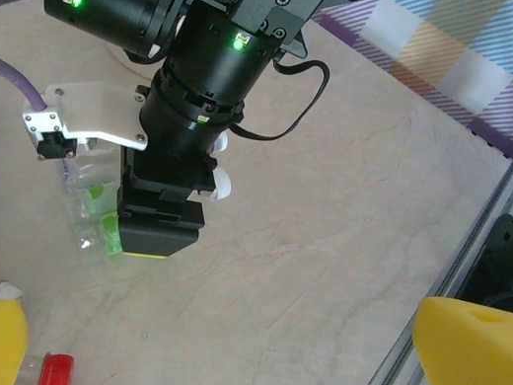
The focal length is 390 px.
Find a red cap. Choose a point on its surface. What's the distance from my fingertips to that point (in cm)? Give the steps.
Where the fingertips would meet: at (219, 319), depth ≈ 9.3 cm
Red cap: at (56, 376), depth ≈ 26.0 cm
Forward = object depth − fingertip depth = 26.0 − 9.3 = 16.7 cm
Right of the fingertips ≈ -10.9 cm
Down from the fingertips ≈ 10.3 cm
Distance = √(forward² + right² + down²) = √(16.7² + (-10.9)² + 10.3²) = 22.4 cm
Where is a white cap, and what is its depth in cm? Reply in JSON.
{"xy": [3, 290], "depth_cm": 28.6}
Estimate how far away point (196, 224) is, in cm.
27.7
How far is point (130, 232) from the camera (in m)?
0.261
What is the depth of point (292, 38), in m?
0.191
